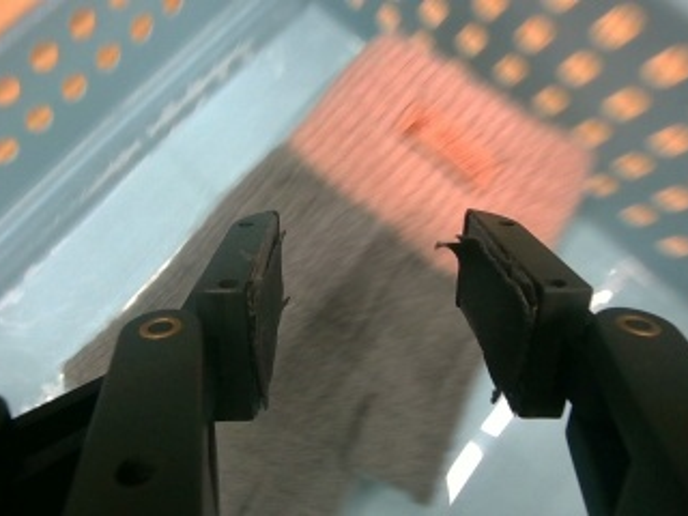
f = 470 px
Query: Does point 117,276 lie farther from the camera than the pink cloth @ 435,151? Yes or no?
Result: yes
Query: For this image, determine the depth of the grey cloth @ 349,355. (in cm)
Result: 14.3 centimeters
Query: Between point 669,355 and point 396,403, how much farther out is the latter (cm)?
Result: 7.9 centimeters
Query: Looking at this photo, what's the depth of point 400,117 (cm)?
Result: 13.9 centimeters
Query: What's the camera's distance to point 110,304 (cm)?
Result: 16.2 centimeters
